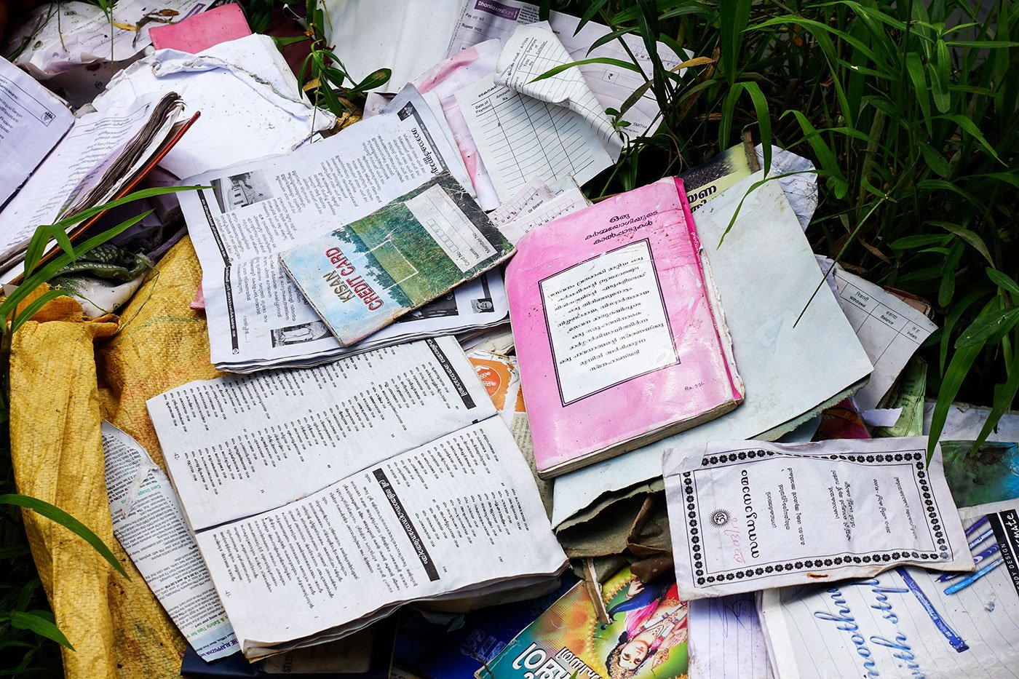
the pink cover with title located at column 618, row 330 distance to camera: 876 millimeters
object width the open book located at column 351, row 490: 194 millimeters
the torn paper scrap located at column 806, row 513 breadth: 89 millimeters
